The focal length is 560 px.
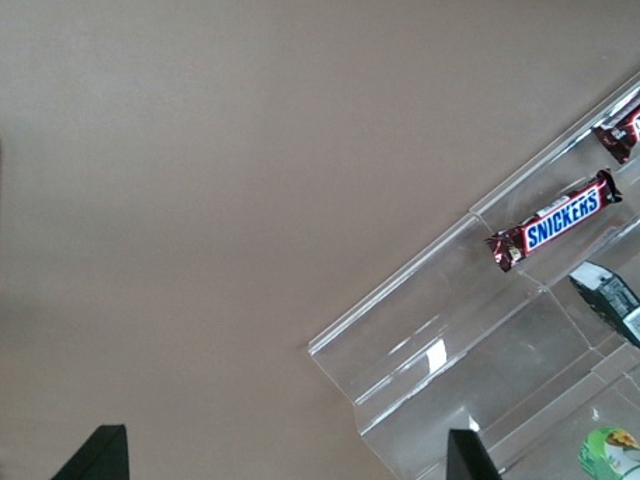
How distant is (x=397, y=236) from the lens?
1.964 feet

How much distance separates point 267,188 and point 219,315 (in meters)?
0.149

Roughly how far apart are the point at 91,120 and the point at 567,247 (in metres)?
0.513

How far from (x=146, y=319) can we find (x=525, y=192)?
0.431m

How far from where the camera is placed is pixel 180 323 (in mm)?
618

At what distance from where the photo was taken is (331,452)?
0.632 m

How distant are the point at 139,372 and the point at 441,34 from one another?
488 mm

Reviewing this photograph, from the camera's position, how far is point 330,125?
584 mm

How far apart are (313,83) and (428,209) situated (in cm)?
18.0

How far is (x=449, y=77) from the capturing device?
0.573m

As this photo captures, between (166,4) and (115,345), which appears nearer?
(166,4)

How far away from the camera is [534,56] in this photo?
56.8 centimetres

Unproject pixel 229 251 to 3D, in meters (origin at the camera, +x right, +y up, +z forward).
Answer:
(-0.098, -0.013, 0.607)

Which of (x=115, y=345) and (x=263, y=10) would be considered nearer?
(x=263, y=10)

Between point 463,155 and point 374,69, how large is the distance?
0.130m

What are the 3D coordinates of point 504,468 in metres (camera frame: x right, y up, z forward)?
(0.198, -0.245, 0.596)

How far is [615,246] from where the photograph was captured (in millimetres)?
580

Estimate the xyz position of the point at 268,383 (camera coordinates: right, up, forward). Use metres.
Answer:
(-0.057, -0.161, 0.623)

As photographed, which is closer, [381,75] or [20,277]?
[381,75]

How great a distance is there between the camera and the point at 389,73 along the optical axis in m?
0.574

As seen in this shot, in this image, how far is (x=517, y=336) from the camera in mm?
605
